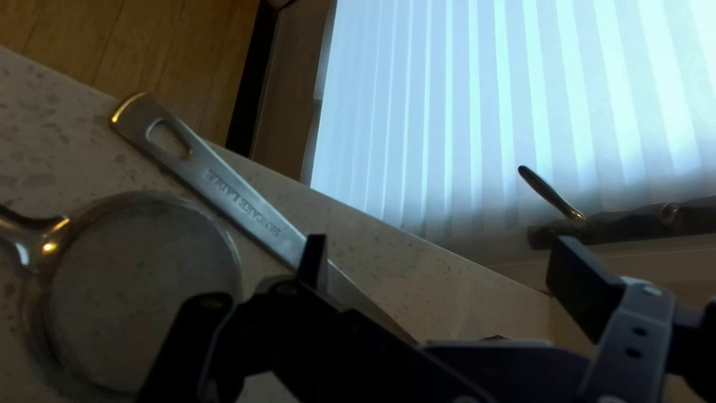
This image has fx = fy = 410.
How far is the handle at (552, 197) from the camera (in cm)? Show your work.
Real size ≈ 11.6 cm
Opposite edges: (518, 167), (586, 226)
Size in pixels = √((586 - 518)² + (226 - 167)²) = 90 px
Distance from the camera = focal length · real size / size in pixels = 410 · 11.6 / 90 = 52.8 cm
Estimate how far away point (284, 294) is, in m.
0.111
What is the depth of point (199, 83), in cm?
119.4
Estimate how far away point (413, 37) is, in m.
0.891
